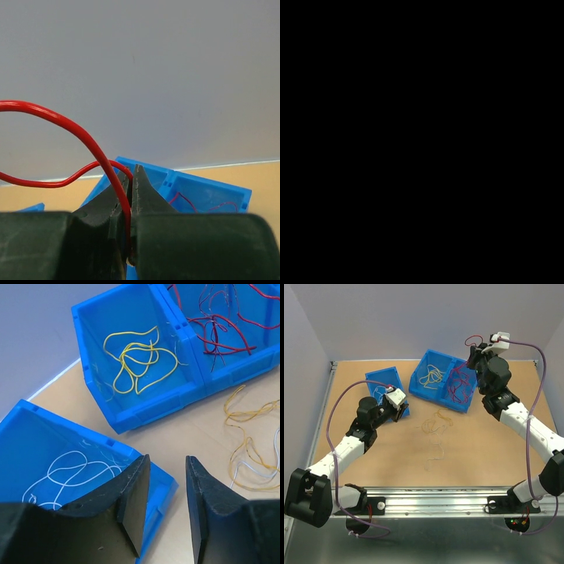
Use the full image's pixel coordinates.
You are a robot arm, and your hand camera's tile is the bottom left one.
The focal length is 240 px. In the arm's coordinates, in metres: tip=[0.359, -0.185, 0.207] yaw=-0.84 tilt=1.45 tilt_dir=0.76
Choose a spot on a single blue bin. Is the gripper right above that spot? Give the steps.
Single blue bin: at (16, 436)
Going straight down, the gripper lands at: (206, 521)
Offset right in the image ≈ -0.243 m
Offset up in the image ≈ 0.105 m
Image right, in the arm's axes = (cos(yaw), sin(yaw)) = (cos(-0.84), sin(-0.84)) = (0.667, -0.745)
Image up, in the arm's axes = (-sin(yaw), cos(yaw)) = (0.745, 0.667)
Move = offset right × image right + offset up × image up = -0.243 × (0.667, -0.745) + 0.105 × (0.745, 0.667) = (-0.084, 0.251) m
New position = tip + move = (0.359, -0.185) + (-0.084, 0.251) = (0.275, 0.066) m
Distance to move = √((-0.084)² + 0.251²) = 0.265 m
Lined up (within 0.02 m)? 0.265 ≥ 0.02, so no
